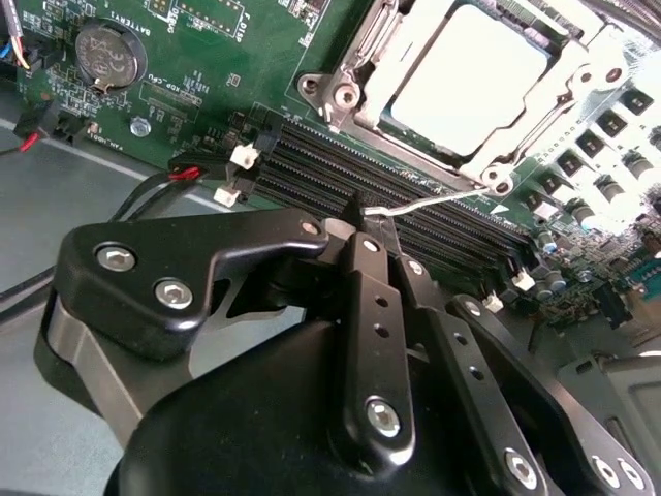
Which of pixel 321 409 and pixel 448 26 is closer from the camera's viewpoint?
pixel 321 409

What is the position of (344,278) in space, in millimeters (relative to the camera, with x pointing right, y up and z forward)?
(4, -8, 104)

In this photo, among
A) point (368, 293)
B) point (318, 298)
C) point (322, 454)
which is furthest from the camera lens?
point (318, 298)

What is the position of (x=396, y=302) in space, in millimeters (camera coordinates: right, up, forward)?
(16, -13, 97)

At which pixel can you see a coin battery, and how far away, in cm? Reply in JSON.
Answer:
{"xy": [108, 53], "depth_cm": 13.6}

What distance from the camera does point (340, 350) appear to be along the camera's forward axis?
7.9 centimetres

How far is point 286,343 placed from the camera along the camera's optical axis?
0.259ft

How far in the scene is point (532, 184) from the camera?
0.586ft

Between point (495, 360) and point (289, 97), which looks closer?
point (495, 360)

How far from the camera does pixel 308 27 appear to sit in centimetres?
13.6

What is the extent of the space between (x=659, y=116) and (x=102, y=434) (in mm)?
214

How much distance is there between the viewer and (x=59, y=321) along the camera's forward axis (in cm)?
7.2

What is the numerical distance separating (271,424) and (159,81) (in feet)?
0.44

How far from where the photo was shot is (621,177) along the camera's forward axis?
0.573 ft

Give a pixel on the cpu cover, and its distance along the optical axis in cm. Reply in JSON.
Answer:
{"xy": [377, 62], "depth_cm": 13.6}

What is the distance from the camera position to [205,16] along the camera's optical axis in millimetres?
134

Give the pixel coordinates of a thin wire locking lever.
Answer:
(434, 202)

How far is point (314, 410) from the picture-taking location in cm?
6.8

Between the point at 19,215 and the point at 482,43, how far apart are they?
0.16 metres

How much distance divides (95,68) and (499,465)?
0.534 feet
